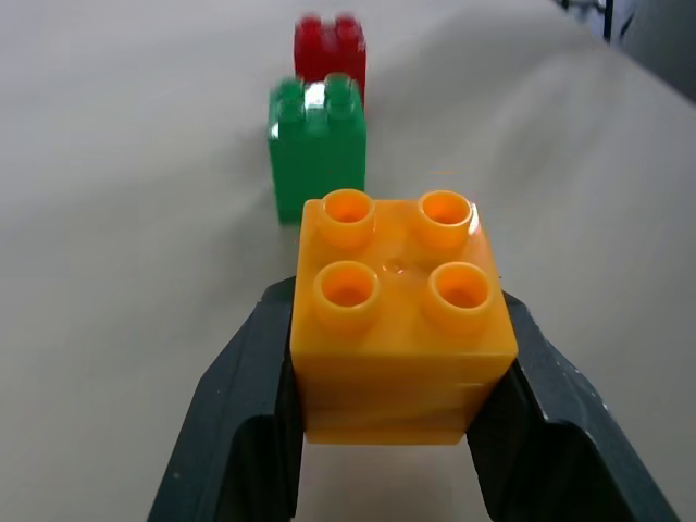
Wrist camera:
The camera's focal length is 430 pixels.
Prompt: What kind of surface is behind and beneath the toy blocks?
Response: A plain, pale surface

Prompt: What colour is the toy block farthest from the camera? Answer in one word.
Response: Red

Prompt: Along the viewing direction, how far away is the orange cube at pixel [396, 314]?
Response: It's 3 inches away.

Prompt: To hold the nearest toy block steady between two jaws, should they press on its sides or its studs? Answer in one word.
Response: Sides

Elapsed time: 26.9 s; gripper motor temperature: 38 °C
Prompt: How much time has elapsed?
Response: The elapsed time is 26.9 s.

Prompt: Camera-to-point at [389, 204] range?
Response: That's 3 inches.

